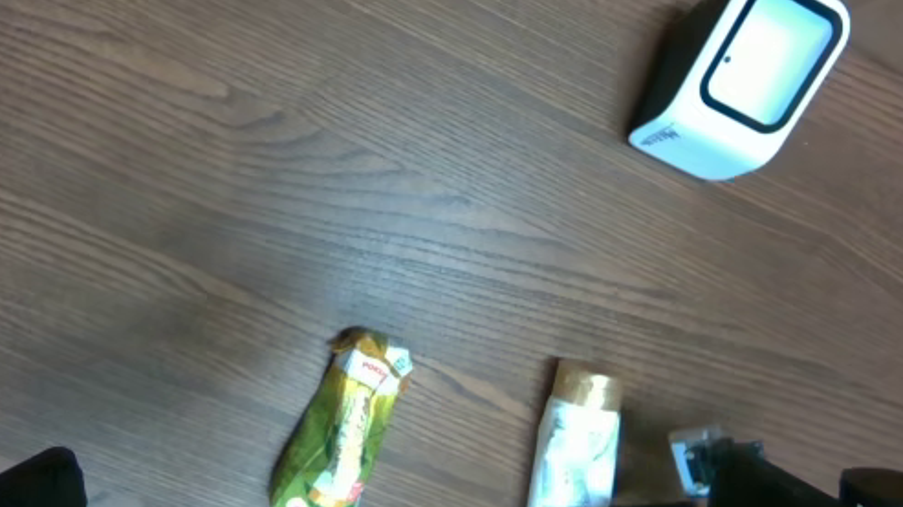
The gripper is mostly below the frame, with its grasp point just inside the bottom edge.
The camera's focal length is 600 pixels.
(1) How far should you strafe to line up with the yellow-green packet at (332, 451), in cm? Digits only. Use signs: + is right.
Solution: -3.5
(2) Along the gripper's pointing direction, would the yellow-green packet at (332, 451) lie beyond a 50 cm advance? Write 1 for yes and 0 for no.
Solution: 0
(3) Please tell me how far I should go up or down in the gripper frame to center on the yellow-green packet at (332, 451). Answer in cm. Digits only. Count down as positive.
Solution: 19.6
